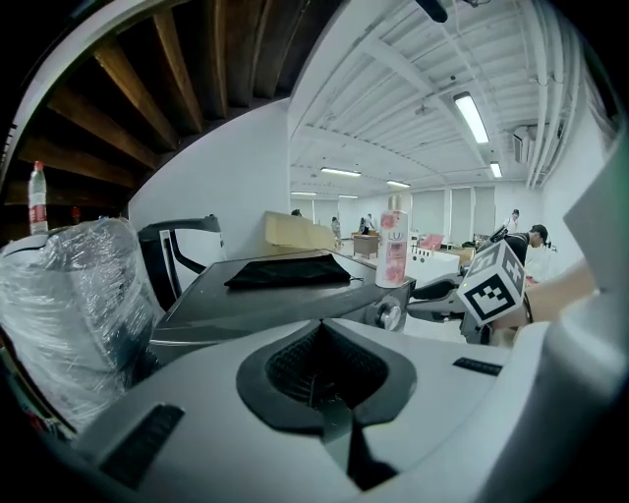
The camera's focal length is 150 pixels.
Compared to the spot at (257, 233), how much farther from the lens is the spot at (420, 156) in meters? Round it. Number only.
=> 1.2
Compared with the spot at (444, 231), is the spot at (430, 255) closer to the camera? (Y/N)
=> Y
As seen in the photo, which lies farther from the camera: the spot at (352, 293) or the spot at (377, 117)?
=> spot at (377, 117)
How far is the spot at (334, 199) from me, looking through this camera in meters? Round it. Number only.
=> 5.7
